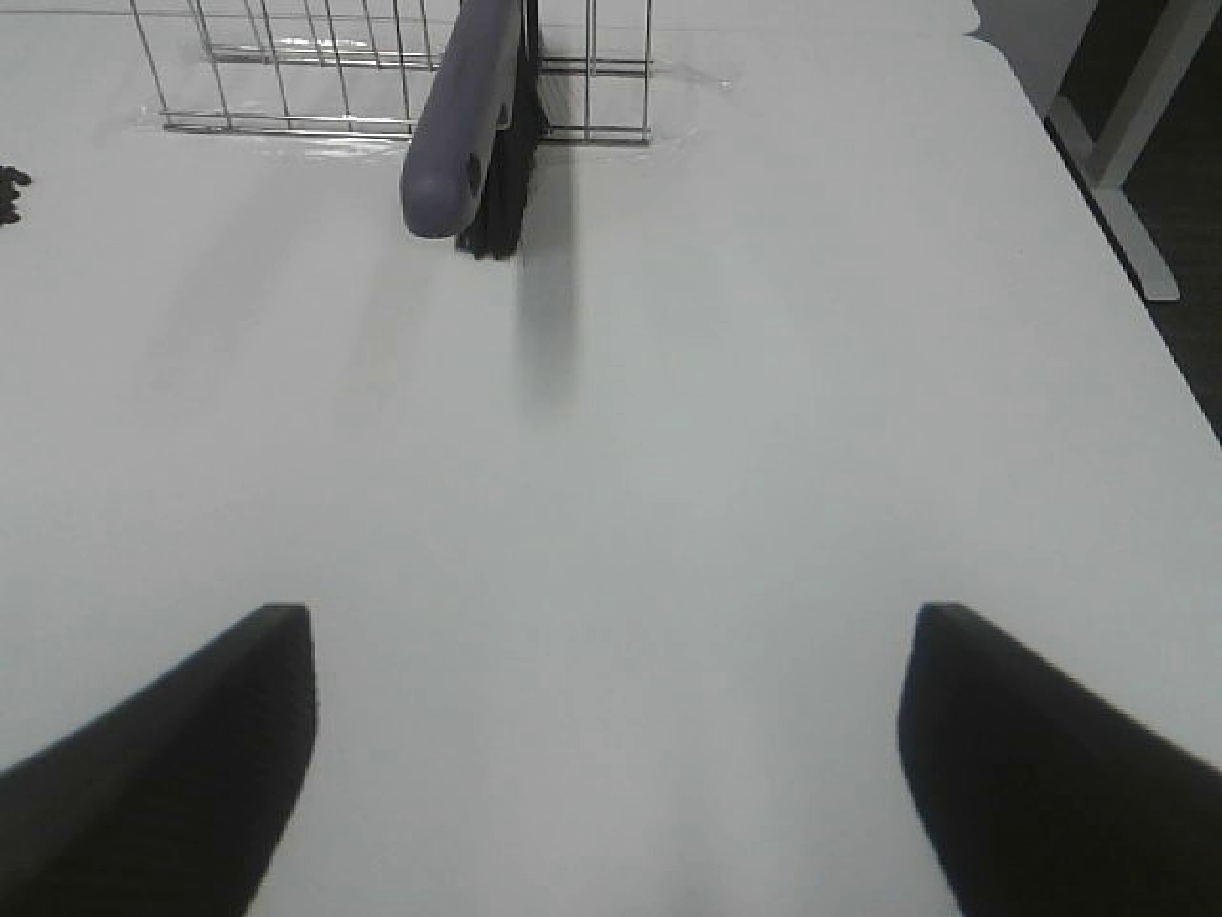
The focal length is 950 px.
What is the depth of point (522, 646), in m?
0.370
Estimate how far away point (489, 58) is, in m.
0.414
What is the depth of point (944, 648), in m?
0.109
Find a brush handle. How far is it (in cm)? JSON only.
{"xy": [468, 104], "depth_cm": 38.3}
